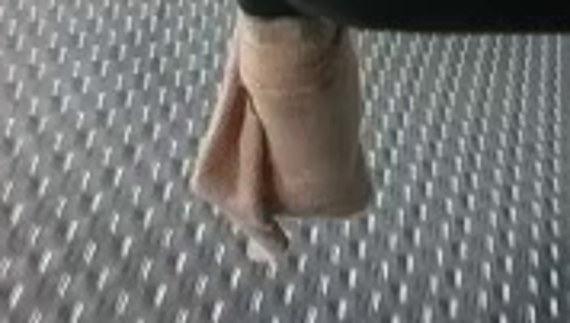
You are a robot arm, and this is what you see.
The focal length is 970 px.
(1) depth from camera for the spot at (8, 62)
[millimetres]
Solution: Estimated at 457 millimetres.
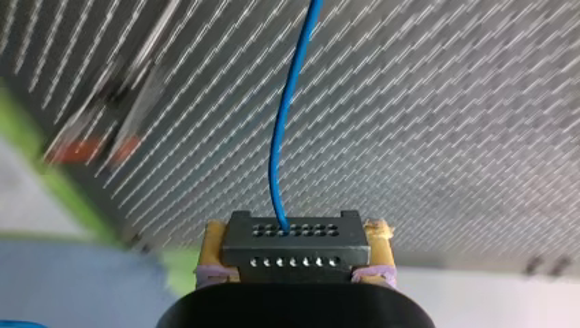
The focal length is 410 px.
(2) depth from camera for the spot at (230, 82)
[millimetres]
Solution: Estimated at 333 millimetres.
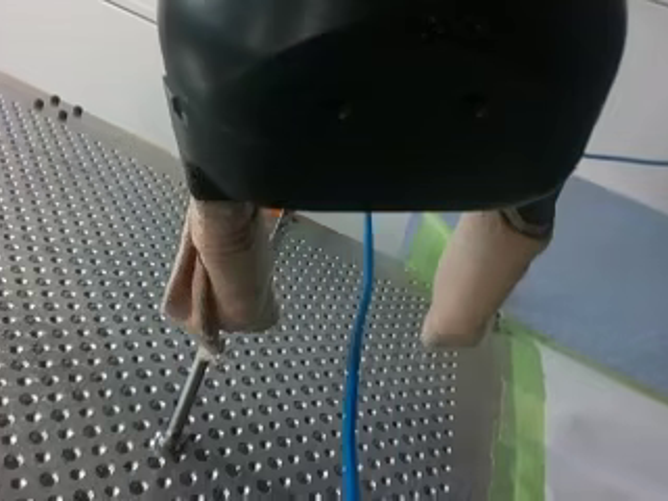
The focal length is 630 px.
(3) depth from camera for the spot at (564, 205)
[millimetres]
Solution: Estimated at 1035 millimetres.
